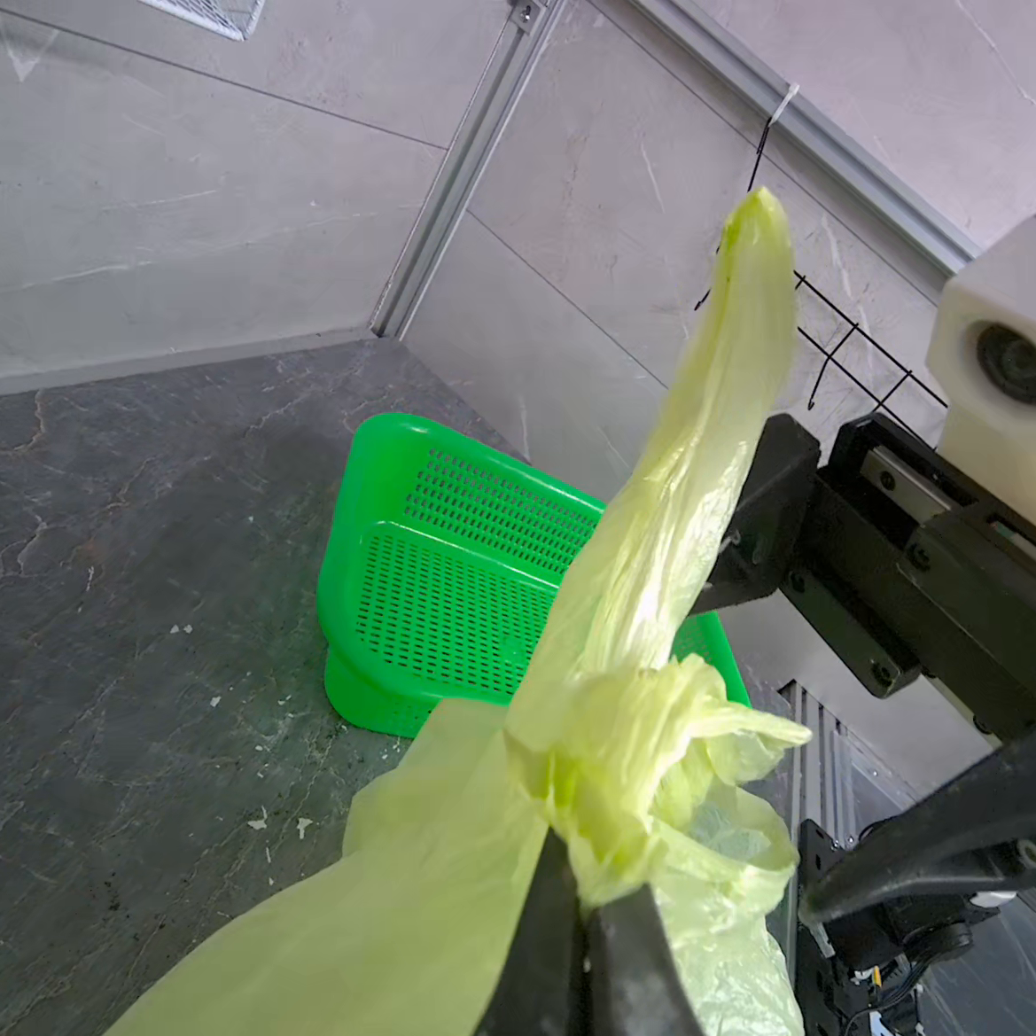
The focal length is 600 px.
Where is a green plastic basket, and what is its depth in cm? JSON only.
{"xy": [457, 533], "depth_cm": 57.9}
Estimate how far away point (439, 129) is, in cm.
67.0
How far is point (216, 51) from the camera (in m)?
0.419
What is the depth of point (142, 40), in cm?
37.7
